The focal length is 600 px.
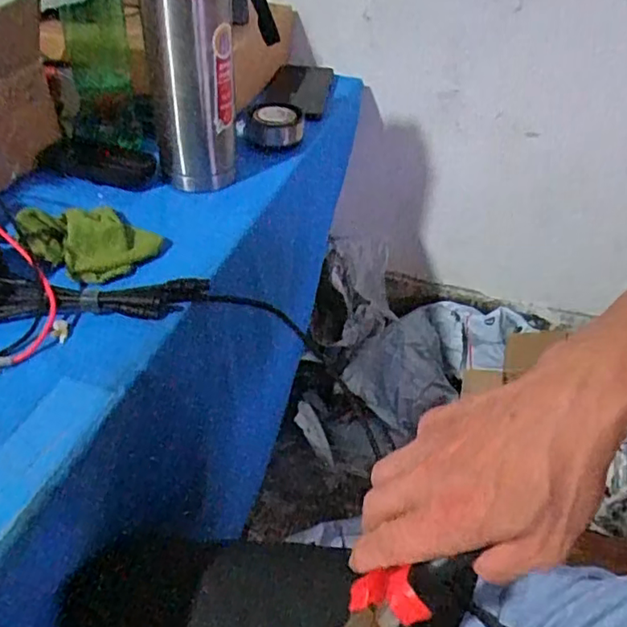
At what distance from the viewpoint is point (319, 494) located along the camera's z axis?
39.18 inches

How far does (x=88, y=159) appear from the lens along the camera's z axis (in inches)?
24.69

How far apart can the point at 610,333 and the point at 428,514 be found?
0.13 meters

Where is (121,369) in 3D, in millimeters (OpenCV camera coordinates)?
(-134, 39, 418)

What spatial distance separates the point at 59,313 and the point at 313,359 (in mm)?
577

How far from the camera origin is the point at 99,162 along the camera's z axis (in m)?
0.62

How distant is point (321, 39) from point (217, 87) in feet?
1.52

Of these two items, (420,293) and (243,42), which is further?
(420,293)

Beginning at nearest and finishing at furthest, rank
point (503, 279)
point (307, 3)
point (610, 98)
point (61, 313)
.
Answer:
point (61, 313)
point (610, 98)
point (307, 3)
point (503, 279)

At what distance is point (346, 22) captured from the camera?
85.1 cm

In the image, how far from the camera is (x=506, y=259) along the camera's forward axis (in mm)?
1008

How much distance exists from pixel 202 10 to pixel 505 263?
676 mm

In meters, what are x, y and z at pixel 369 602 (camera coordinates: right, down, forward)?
(0.028, 0.146, 0.303)

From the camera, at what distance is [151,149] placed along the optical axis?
0.62 metres

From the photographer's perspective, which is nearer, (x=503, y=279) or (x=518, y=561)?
(x=518, y=561)

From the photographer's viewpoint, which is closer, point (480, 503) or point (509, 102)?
point (480, 503)

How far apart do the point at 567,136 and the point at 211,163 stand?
531 millimetres

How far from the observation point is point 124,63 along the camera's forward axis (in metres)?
0.63

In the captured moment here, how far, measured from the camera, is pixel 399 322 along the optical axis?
1.02 meters

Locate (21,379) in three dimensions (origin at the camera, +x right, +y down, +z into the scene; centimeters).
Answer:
(-19.9, 4.5, 40.9)

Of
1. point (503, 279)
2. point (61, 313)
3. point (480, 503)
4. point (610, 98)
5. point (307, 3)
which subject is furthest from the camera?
point (503, 279)

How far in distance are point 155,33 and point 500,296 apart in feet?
2.33

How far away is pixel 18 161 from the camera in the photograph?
59.1 cm
